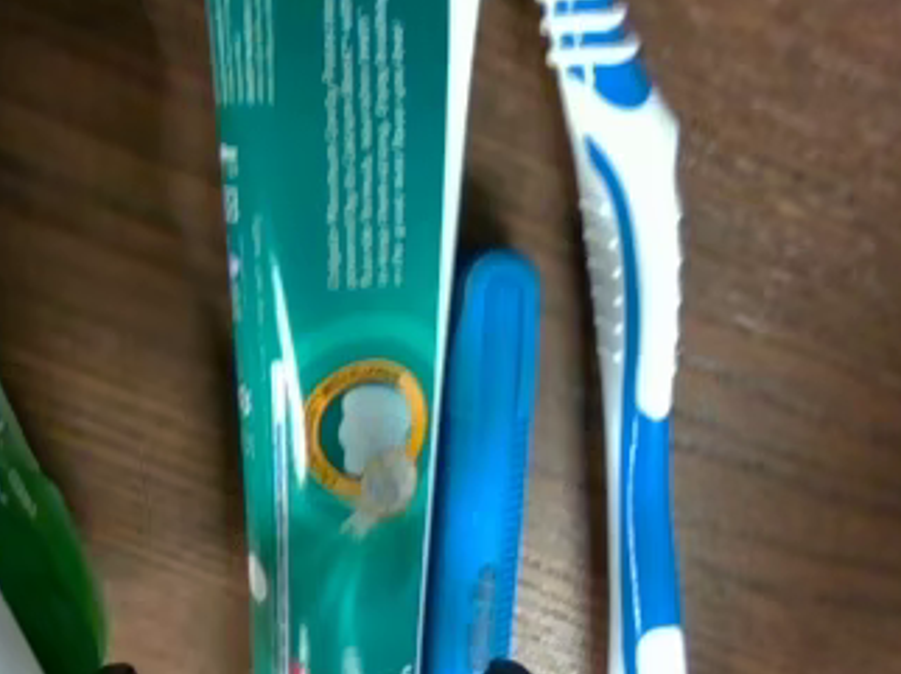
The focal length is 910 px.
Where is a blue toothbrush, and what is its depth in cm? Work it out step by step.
Position in the image: (488, 415)
Endpoints: (433, 568), (517, 576)
Size in pixels = sqrt((517 - 433)^2 + (576 - 568)^2) = 84 px
True size: about 1.0 cm
Depth = focal length * true size / size in pixels = 910 * 1.0 / 84 = 10.8 cm
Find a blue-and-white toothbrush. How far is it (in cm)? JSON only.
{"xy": [616, 118], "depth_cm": 9.6}
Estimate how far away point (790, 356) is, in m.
0.120
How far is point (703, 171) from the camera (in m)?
0.111
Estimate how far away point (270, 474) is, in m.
0.101
